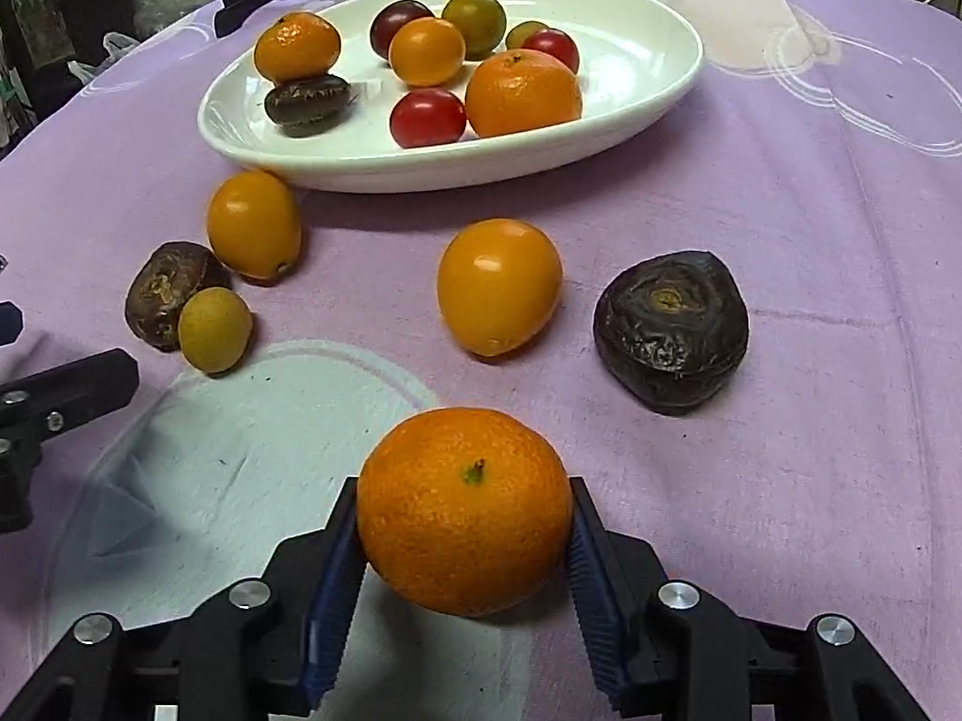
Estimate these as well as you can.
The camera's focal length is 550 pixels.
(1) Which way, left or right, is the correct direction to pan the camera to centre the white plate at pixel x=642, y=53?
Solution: Right
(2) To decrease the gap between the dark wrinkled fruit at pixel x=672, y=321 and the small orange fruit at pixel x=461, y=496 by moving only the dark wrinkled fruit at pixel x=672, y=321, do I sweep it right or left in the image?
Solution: Left
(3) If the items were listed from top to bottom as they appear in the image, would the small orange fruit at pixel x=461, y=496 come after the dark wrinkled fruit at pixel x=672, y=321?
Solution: Yes
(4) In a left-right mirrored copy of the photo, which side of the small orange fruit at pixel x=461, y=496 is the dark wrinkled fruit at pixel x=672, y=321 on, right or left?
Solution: Left
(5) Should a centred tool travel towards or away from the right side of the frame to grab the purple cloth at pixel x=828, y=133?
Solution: Towards
